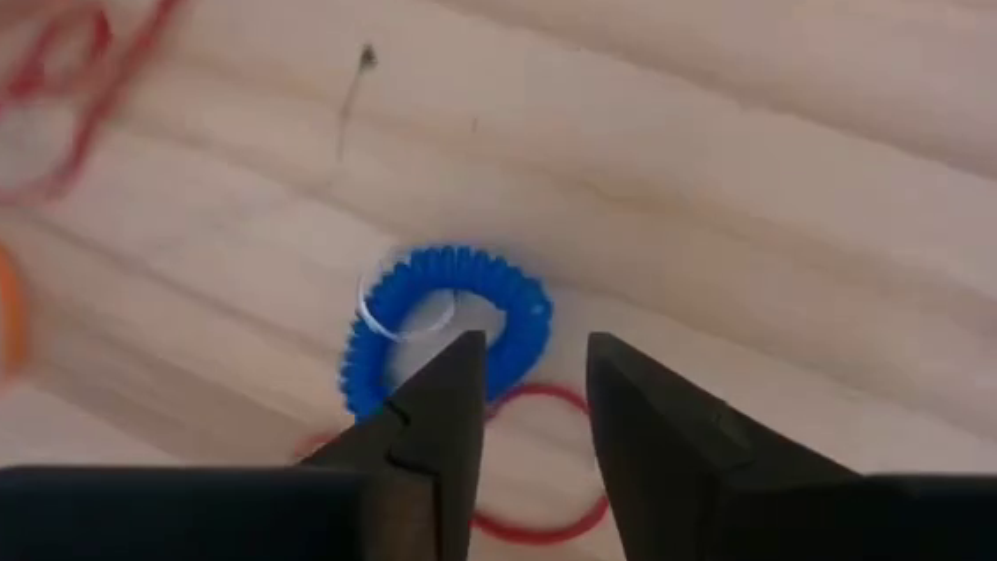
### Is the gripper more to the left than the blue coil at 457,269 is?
no

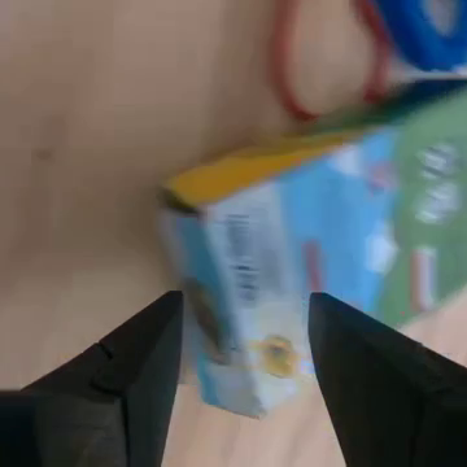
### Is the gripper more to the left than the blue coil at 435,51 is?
yes

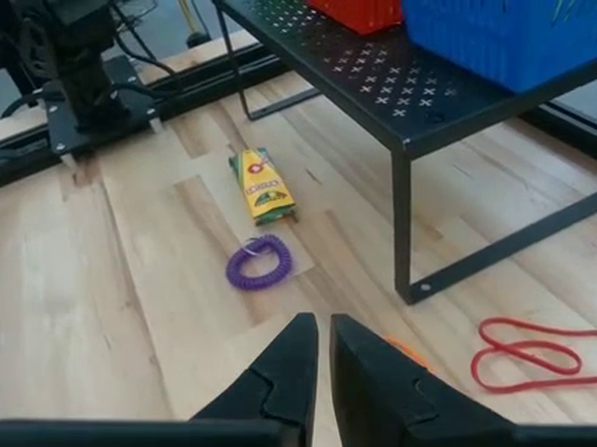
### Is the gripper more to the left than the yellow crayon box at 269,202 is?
no

